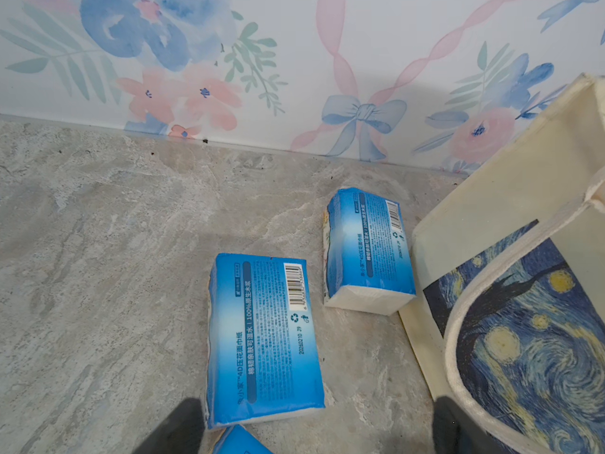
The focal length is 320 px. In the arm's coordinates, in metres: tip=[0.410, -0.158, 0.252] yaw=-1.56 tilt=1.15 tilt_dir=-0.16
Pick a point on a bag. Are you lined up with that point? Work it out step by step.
Bag: at (584, 357)
Spot straight below the gripper: (231, 453)
Offset right in the image ~ 0.248 m
Offset up in the image ~ 0.058 m
Image right, in the arm's axes = (cos(yaw), sin(yaw)) = (cos(-1.56), sin(-1.56)) = (0.011, -1.000)
Image up, in the arm's axes = (-sin(yaw), cos(yaw)) = (1.000, 0.011)
Move = offset right * image right + offset up * image up = 0.248 * (0.011, -1.000) + 0.058 * (1.000, 0.011) = (0.061, -0.247) m
Target = tip + move = (0.410, -0.158) + (0.061, -0.247) = (0.471, -0.405) m
Length of the move = sqrt(0.061**2 + (-0.247)**2) = 0.254 m
Lined up (within 0.02 m)? 0.254 >= 0.02, so no
